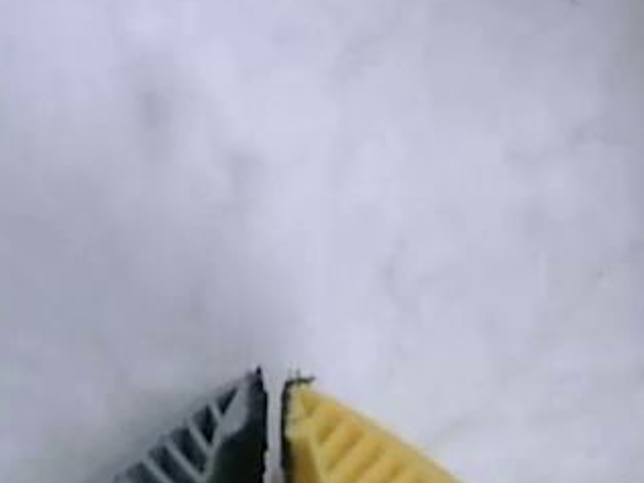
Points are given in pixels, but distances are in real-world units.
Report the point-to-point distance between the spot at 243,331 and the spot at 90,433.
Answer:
approximately 1 inch
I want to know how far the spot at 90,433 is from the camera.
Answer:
approximately 6 inches
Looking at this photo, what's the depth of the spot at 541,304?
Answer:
approximately 5 inches
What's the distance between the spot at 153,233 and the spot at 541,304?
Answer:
approximately 2 inches
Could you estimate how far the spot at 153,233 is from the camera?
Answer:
approximately 5 inches
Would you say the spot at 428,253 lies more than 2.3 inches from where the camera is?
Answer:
yes
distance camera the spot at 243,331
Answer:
approximately 5 inches
